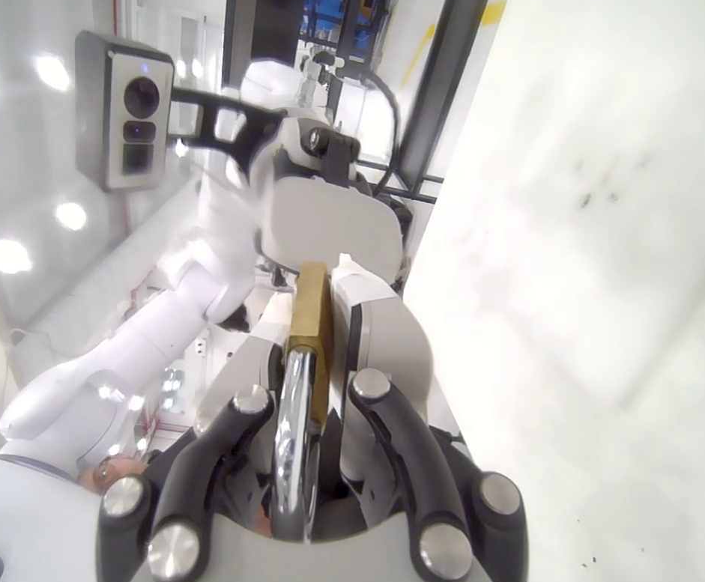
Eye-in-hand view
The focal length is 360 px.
the padlock at (x=312, y=301) camera depth:
9.7 centimeters
distance between point (x=485, y=306) and the padlock at (x=312, y=301):
33.2 centimeters
distant one of point (x=584, y=212), point (x=349, y=228):
point (x=584, y=212)
point (x=478, y=217) camera range:
44.0 centimeters
